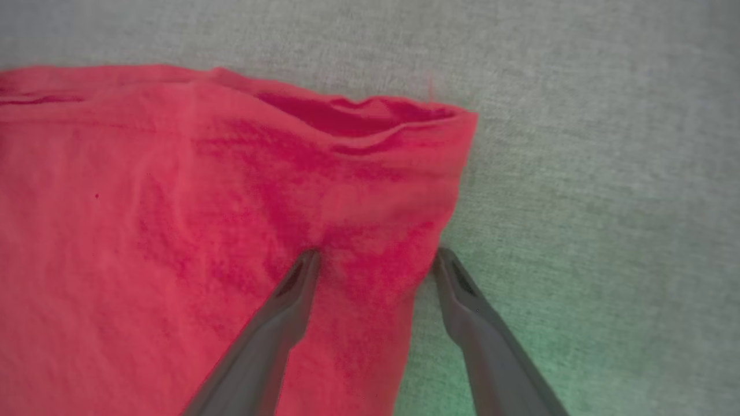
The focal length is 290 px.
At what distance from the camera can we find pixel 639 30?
90 millimetres

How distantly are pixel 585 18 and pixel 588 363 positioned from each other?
118mm

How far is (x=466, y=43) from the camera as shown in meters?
0.102

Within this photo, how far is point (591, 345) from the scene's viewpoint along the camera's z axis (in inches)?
3.72

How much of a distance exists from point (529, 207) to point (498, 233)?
0.014 m

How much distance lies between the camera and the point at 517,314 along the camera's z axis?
99mm

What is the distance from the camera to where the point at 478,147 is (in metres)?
0.101

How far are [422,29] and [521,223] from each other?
0.260 feet

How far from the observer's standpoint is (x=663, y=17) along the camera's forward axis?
3.50 inches

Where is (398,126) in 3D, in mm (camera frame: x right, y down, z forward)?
(10, -28, 99)

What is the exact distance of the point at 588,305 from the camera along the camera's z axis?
0.312ft

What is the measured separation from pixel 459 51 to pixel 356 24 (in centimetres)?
4.0

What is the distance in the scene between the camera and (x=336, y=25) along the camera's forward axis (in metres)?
0.109

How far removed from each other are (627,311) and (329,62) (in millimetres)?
136

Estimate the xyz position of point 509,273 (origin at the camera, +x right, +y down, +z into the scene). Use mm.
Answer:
(49, 23, 100)

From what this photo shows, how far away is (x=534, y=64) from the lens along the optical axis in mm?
98

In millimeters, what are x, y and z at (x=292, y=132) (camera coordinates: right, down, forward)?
(-27, -26, 99)
